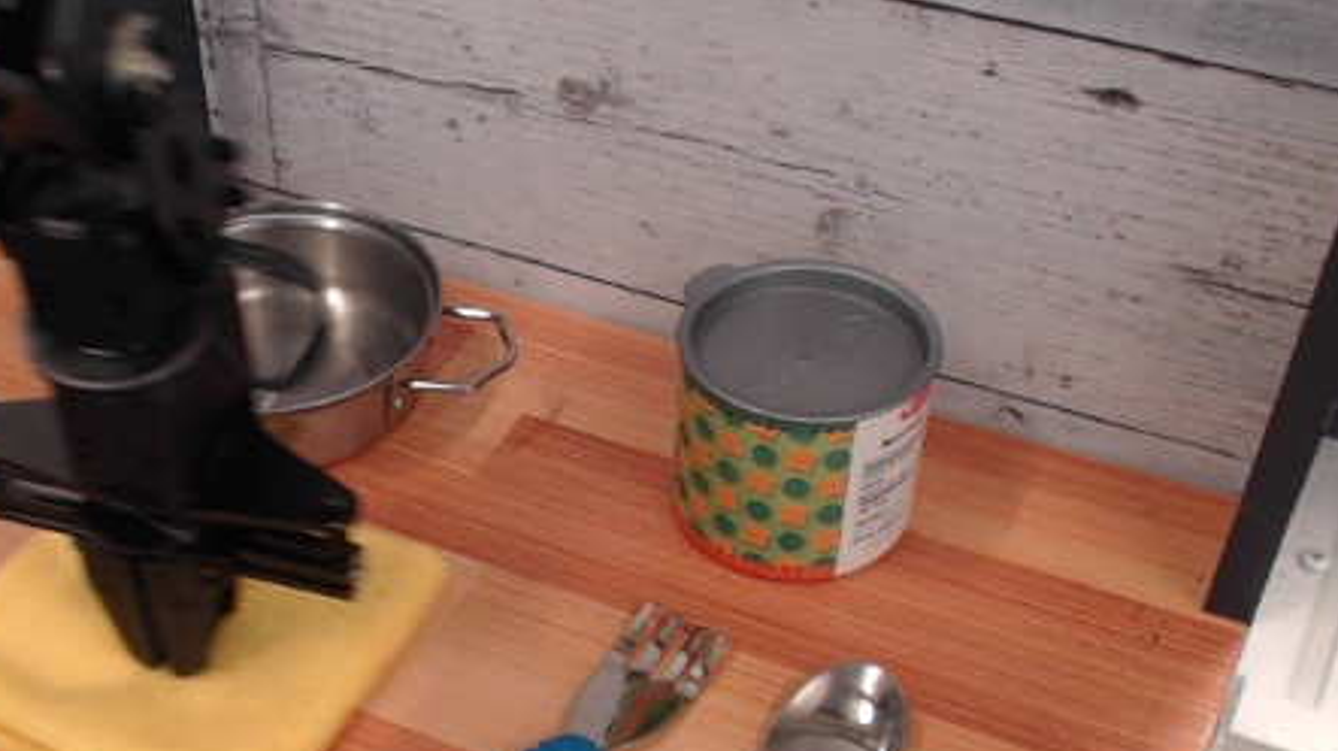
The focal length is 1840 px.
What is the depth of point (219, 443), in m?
0.436
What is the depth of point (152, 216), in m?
0.375
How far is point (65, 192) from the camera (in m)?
0.371
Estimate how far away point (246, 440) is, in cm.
43.6
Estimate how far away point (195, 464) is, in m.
0.425
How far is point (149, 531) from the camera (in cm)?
44.5
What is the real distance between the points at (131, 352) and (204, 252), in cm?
2.6
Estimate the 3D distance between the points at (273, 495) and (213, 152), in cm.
8.0
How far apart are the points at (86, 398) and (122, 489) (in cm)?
2.8
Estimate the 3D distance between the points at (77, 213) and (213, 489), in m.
0.081
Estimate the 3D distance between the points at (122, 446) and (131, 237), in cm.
6.0
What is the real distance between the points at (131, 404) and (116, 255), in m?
0.041
